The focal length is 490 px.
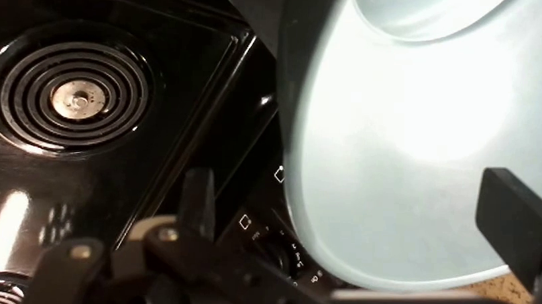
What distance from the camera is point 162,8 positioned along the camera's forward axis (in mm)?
495

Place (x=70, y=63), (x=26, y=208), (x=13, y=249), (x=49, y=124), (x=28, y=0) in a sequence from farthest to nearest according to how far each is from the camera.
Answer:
1. (x=13, y=249)
2. (x=26, y=208)
3. (x=49, y=124)
4. (x=70, y=63)
5. (x=28, y=0)

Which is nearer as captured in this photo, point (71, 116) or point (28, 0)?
point (28, 0)

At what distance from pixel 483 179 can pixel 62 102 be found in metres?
0.47

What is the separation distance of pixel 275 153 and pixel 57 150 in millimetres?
264

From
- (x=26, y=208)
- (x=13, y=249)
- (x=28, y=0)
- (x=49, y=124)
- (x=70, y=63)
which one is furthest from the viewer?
(x=13, y=249)

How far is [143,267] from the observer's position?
0.365 ft

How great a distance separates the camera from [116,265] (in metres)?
0.11

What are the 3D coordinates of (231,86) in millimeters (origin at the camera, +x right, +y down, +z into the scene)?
(-47, -79, 587)

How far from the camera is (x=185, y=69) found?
559 mm

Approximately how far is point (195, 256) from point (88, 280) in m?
0.02

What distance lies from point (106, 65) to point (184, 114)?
0.398ft

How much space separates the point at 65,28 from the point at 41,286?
42.9 centimetres

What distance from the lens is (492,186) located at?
154 mm

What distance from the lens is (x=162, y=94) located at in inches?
22.47

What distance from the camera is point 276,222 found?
48.3 cm

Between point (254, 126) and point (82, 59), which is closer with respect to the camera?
point (82, 59)

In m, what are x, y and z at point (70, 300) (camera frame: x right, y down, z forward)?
(-0.038, 0.028, 0.092)

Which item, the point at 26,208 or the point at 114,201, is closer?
the point at 26,208

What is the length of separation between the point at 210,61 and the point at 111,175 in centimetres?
20.7

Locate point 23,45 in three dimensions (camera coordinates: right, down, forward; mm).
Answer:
(-237, -103, 463)

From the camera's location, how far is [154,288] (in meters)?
0.11

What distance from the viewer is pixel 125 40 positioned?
0.50 m
